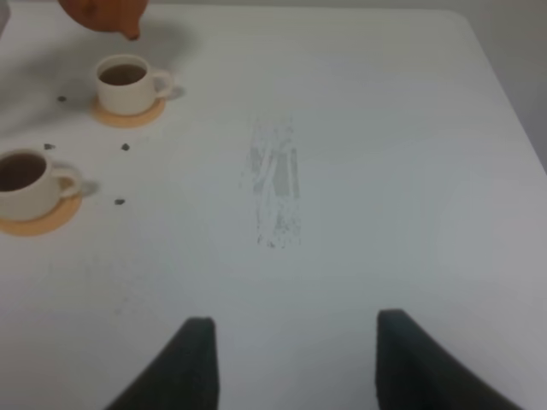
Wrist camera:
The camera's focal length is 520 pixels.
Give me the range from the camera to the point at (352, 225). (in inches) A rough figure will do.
roughly 18 in

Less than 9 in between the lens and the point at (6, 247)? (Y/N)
N

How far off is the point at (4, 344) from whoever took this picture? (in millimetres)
roughly 368 mm

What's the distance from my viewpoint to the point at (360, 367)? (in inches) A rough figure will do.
roughly 14 in

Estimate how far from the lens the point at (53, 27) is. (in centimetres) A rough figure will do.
roughly 63 cm

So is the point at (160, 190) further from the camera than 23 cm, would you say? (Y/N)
Y

